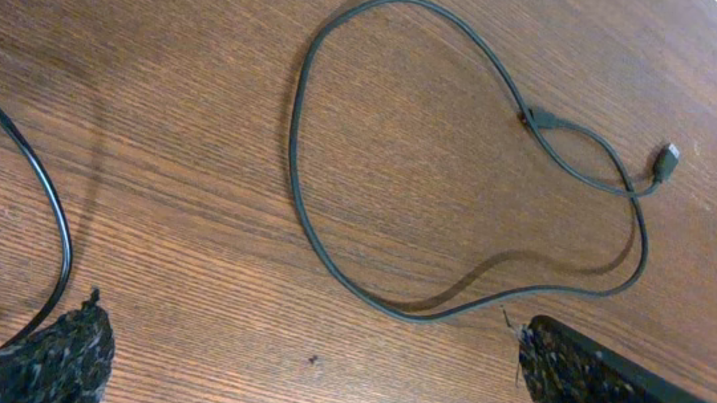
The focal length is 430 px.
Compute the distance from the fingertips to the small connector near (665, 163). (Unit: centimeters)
about 39.8 centimetres
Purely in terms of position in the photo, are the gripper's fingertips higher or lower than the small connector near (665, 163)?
lower
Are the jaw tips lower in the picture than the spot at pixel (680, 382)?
no
